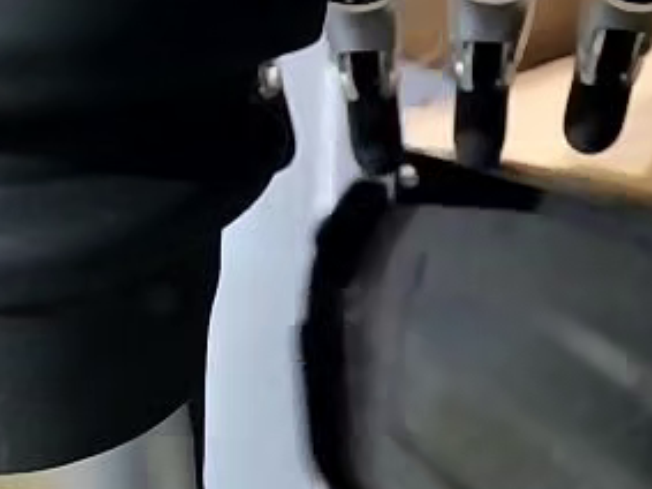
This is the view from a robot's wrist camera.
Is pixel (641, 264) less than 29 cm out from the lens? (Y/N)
Y
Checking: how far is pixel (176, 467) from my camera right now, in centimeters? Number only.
7.6
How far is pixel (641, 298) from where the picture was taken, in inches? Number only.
5.9
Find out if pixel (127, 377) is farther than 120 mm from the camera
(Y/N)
N
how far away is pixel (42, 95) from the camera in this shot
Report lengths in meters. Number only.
0.052
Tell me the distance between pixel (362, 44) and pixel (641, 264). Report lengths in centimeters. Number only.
7.6
